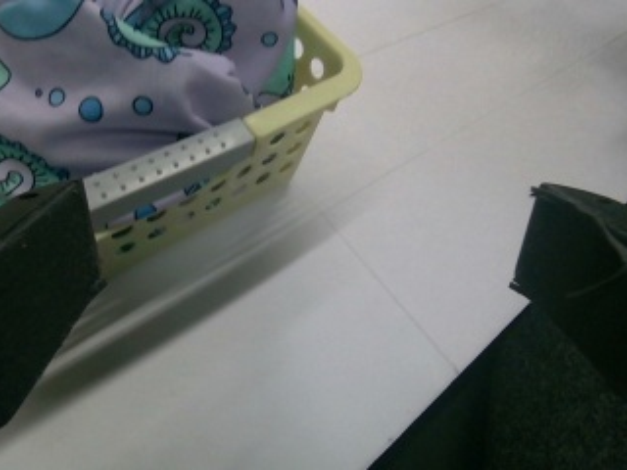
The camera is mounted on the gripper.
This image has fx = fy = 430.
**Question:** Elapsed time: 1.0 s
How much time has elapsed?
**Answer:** 1.0 s

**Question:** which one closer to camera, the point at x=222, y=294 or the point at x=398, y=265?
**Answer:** point at x=222, y=294

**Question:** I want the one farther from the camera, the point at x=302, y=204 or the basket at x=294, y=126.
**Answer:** point at x=302, y=204

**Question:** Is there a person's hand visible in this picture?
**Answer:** No, there isn't.

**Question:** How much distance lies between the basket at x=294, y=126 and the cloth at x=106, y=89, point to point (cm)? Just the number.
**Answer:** 6.6

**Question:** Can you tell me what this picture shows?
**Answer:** A yellow basket with holes in its sides holds patterned purple fabric on a pale tiled surface, with dark gripper jaws at the left and right edges.

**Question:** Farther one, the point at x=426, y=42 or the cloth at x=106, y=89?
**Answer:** point at x=426, y=42

